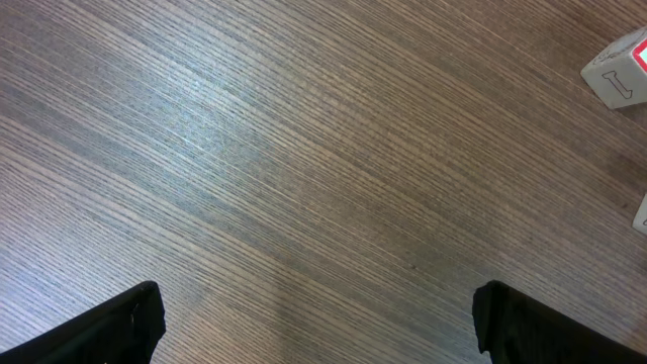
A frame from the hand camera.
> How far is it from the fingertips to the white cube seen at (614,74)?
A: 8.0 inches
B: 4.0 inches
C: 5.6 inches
A: 8.0 inches
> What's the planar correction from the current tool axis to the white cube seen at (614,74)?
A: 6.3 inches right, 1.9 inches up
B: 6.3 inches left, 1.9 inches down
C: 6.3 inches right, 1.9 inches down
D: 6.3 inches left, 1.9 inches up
A: 6.3 inches right, 1.9 inches up
